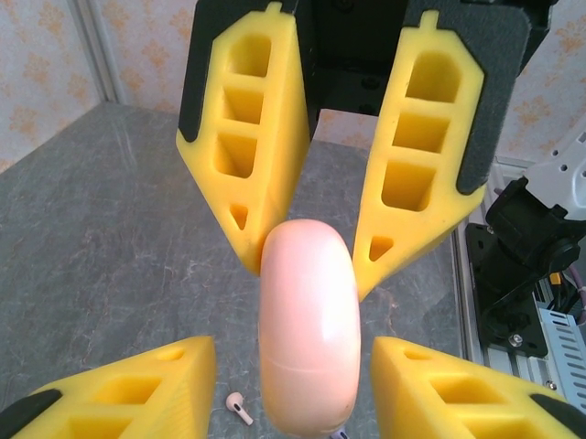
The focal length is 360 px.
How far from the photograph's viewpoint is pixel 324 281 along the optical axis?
0.07 m

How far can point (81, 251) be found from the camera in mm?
467

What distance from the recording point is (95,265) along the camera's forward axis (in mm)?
453

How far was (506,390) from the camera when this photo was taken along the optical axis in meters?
0.06

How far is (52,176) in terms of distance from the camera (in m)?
0.57

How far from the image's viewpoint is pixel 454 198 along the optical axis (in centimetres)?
7.7

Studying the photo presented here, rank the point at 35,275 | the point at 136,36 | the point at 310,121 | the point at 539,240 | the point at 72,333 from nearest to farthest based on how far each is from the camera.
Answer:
the point at 310,121 → the point at 539,240 → the point at 72,333 → the point at 35,275 → the point at 136,36

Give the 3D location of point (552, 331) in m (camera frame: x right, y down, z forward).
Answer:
(0.312, 0.132, 0.422)

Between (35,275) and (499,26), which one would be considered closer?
(499,26)

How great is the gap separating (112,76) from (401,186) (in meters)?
0.84

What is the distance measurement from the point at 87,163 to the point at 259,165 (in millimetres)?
619

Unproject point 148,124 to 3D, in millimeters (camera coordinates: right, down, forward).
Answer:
(-272, -186, 699)

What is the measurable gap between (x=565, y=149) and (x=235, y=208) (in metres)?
0.36

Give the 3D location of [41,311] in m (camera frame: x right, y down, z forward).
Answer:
(-0.279, 0.103, 0.404)

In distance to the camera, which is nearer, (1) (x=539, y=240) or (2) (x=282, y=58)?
(2) (x=282, y=58)

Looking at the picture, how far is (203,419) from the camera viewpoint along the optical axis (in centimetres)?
8.0

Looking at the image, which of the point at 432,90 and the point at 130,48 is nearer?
the point at 432,90

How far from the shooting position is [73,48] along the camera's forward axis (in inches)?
27.21

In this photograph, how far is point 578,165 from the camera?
0.32 metres

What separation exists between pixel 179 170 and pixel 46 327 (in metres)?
0.30

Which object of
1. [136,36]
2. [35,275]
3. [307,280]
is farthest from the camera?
[136,36]

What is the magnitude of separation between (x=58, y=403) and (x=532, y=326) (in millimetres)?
488

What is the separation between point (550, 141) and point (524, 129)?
0.172 feet
